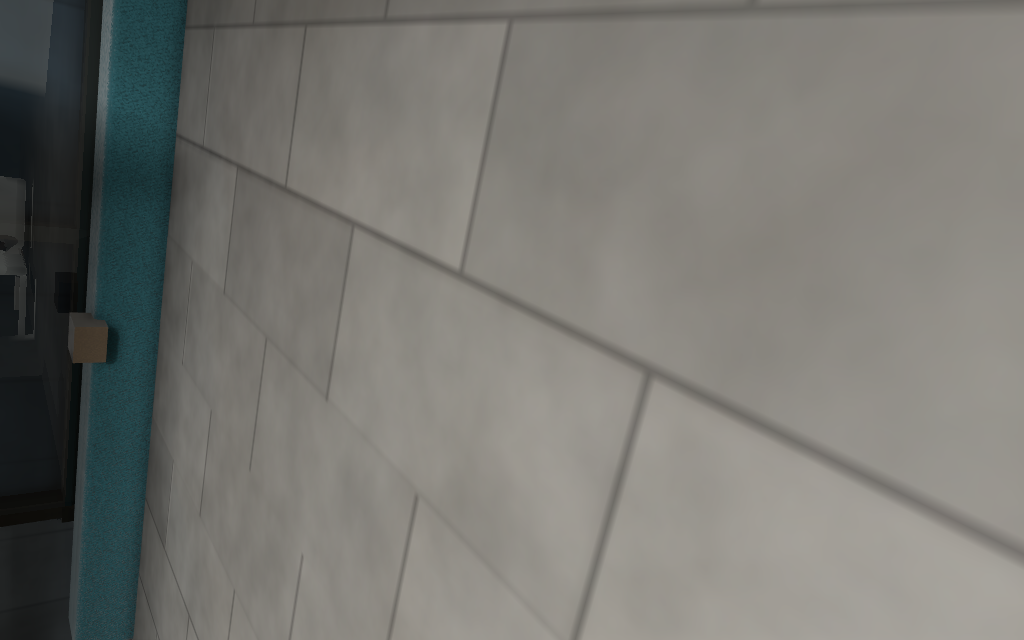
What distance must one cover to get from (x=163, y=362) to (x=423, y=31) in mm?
1163

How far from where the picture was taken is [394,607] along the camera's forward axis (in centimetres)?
67.5

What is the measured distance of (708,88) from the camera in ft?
1.29

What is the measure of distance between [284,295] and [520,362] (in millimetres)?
516

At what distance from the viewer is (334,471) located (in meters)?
0.79

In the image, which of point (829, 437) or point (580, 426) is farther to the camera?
point (580, 426)

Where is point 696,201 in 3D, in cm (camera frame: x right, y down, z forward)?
(11.2, -7.2, 39.8)

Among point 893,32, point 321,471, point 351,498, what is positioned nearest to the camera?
point 893,32

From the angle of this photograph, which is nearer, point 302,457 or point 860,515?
point 860,515

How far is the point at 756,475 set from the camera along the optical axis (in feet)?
1.20

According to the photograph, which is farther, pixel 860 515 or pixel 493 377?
pixel 493 377

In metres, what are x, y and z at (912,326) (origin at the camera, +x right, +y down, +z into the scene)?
(0.186, 0.003, 0.306)

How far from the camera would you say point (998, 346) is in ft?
0.92

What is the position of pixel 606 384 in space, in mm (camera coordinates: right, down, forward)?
(65, 44, 453)

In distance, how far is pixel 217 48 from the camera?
1.18 meters

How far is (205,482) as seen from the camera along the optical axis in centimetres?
121.6

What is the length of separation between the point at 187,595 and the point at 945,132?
4.786 feet

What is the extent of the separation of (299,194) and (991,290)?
2.586ft

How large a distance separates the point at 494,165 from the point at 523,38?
0.333 ft

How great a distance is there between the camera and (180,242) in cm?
137.8

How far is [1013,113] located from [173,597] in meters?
1.60

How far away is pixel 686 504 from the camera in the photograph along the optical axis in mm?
402

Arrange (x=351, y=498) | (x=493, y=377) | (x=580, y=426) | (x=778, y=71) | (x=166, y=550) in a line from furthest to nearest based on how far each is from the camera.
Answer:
(x=166, y=550) → (x=351, y=498) → (x=493, y=377) → (x=580, y=426) → (x=778, y=71)
